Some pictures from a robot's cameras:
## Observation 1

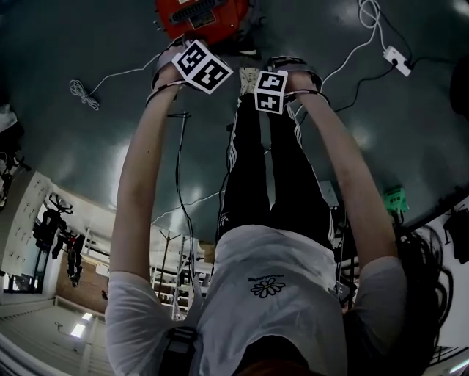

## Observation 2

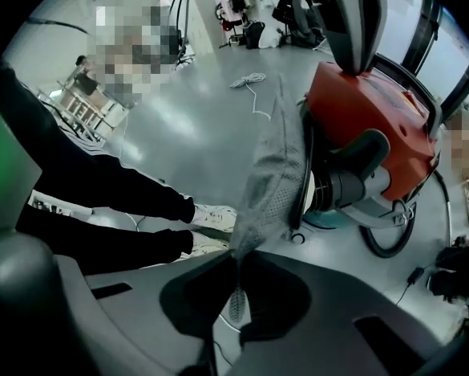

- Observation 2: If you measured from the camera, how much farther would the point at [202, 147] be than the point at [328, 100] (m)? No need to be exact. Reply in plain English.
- Measured from the camera, the point at [202, 147] sits behind the point at [328, 100] by 0.56 meters.
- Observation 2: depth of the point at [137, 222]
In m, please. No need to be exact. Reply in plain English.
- Looking through the camera, the point at [137, 222] is about 0.54 meters away.
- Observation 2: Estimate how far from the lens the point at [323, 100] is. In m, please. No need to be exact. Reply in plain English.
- From the look of it, the point at [323, 100] is 0.10 meters from the camera.
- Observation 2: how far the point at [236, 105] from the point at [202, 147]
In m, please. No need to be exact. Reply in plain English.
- The estimated distance from the point at [202, 147] to the point at [236, 105] is 0.38 meters.
